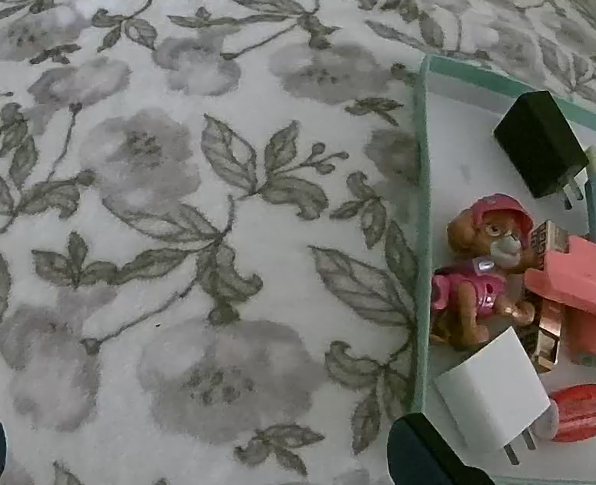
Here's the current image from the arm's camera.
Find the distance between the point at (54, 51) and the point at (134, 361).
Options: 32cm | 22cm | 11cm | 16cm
22cm
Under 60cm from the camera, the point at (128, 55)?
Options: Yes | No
Yes
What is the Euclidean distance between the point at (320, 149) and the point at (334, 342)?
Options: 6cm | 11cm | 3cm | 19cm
11cm
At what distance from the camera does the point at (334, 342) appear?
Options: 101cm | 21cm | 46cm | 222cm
21cm
